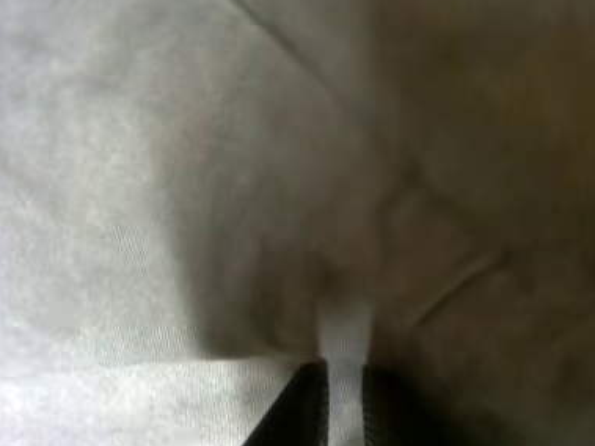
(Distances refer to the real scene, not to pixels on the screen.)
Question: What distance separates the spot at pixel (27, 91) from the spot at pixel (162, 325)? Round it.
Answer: approx. 2 inches

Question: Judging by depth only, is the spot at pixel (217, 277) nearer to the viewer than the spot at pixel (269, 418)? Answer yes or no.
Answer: no

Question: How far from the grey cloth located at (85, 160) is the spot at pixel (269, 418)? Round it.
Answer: approx. 2 inches

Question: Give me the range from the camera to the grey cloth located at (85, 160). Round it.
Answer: approx. 4 inches

